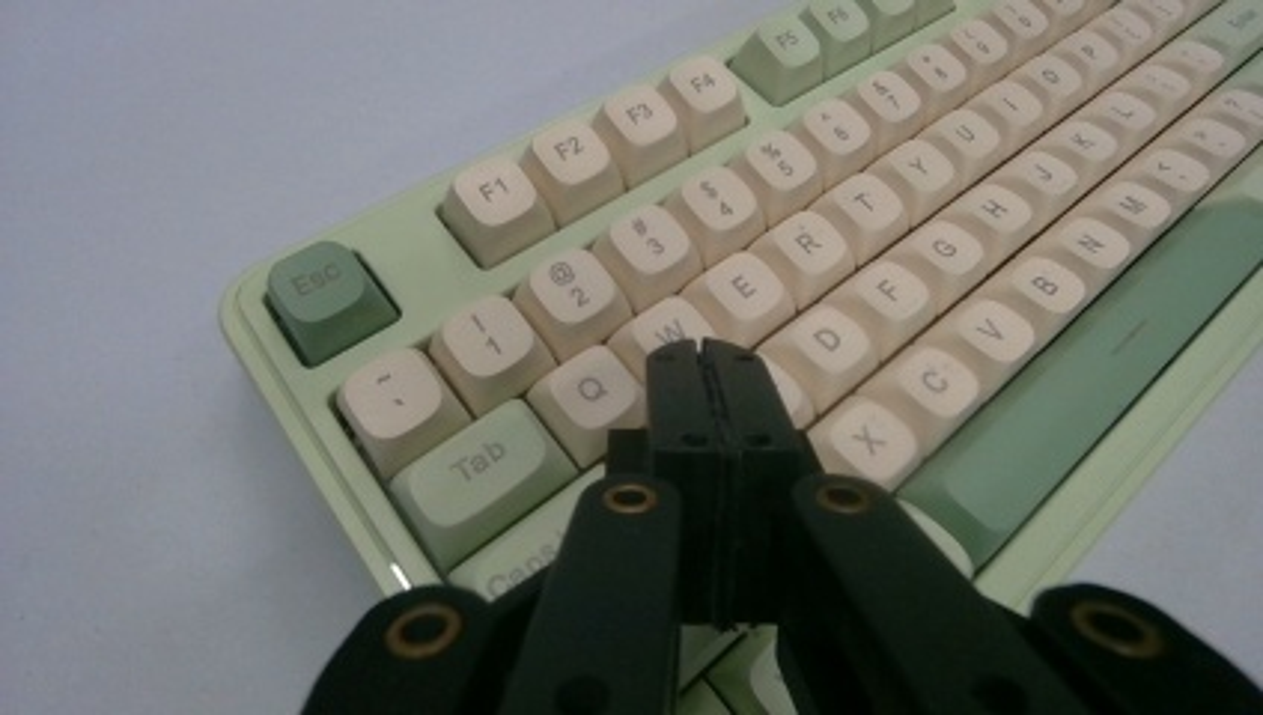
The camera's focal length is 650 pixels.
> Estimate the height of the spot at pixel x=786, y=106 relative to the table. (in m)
0.028m
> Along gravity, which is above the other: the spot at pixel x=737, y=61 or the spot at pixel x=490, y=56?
The spot at pixel x=737, y=61
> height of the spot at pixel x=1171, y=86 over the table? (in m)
0.030m
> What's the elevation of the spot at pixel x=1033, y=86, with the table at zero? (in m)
0.030m
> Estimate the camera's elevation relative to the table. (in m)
0.135m
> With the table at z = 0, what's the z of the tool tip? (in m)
0.034m
